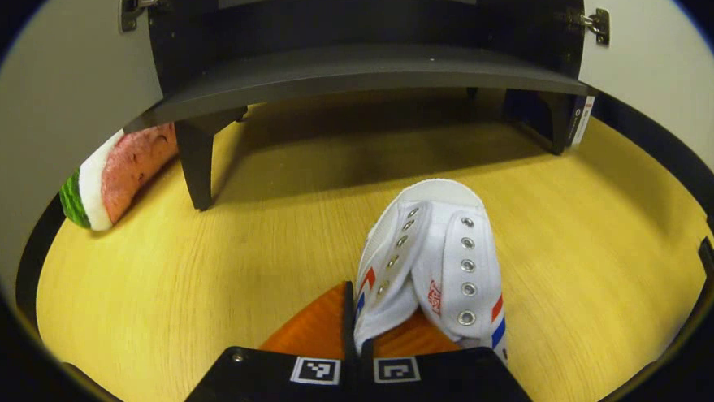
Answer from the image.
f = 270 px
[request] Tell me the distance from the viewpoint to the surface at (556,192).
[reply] Around 261 mm.
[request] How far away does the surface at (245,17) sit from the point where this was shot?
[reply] Depth: 299 mm.
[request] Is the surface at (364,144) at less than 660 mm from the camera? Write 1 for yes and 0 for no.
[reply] 1
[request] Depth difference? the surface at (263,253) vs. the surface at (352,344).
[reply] Just about 125 mm.
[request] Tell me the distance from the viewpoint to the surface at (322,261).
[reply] 213 mm from the camera.
